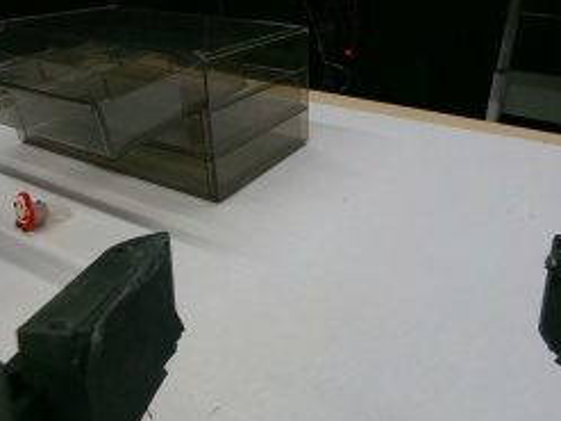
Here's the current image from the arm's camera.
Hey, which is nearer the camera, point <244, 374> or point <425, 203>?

point <244, 374>

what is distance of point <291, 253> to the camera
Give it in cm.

30.5 centimetres

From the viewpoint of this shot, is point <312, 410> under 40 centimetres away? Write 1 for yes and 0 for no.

1

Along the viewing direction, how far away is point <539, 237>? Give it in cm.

31.2 centimetres

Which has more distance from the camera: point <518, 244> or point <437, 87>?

point <437, 87>

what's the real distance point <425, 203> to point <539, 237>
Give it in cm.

8.0 centimetres

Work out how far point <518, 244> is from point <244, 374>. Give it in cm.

19.5 centimetres

